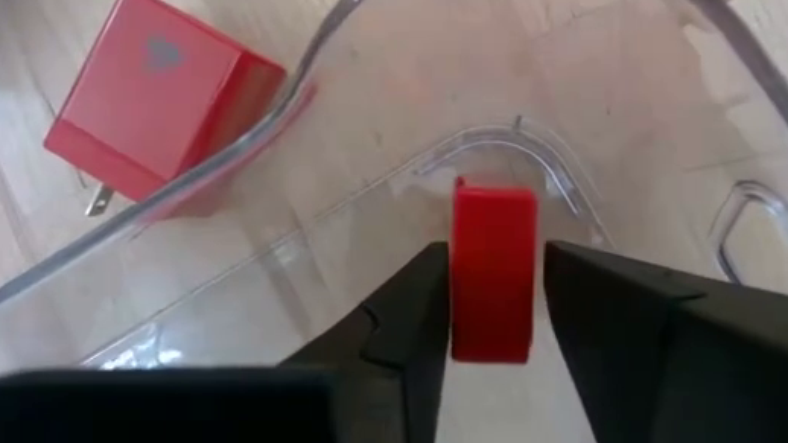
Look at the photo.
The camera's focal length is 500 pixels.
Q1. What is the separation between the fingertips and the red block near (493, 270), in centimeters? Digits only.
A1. 1.5

